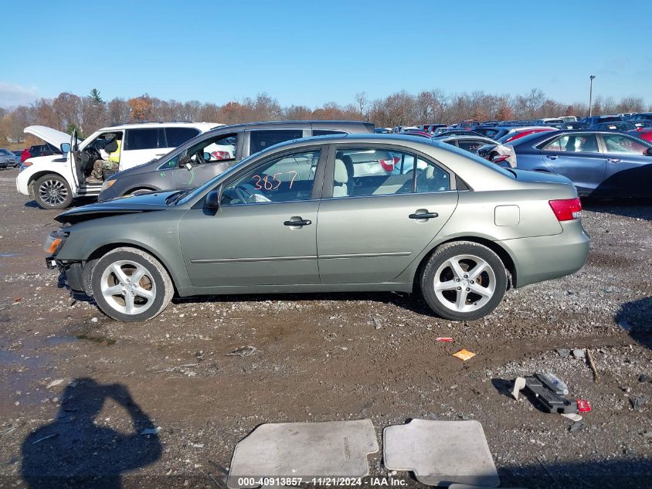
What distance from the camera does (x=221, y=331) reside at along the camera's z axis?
4.96 m

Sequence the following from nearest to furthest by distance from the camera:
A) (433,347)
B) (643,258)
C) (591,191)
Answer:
(433,347)
(643,258)
(591,191)

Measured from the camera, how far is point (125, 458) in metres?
3.12

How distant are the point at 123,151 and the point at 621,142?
1056 cm

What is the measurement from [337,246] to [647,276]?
3.74 m

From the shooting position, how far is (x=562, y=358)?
4.17 meters

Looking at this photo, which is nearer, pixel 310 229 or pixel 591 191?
pixel 310 229

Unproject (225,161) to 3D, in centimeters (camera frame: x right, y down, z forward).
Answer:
(-167, -137, 892)

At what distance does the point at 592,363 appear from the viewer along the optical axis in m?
4.03

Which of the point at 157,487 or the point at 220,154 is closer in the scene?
the point at 157,487

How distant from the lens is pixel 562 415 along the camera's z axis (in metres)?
3.39

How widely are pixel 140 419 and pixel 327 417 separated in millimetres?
1231

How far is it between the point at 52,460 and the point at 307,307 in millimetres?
2771

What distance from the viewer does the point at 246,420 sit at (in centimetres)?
348

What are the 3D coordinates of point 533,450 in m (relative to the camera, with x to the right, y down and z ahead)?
(1.18, 1.17, 3.05)

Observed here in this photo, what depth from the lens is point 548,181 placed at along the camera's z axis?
5.01m

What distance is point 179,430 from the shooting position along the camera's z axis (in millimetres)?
3382

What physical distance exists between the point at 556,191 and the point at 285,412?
3.14 m

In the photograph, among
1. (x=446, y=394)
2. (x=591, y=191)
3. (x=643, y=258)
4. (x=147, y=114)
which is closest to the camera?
(x=446, y=394)

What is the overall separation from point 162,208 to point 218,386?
1982 mm

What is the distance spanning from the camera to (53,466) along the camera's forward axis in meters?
3.07

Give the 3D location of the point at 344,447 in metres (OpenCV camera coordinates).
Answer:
(0.11, 1.19, 3.14)

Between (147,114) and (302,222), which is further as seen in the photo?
(147,114)
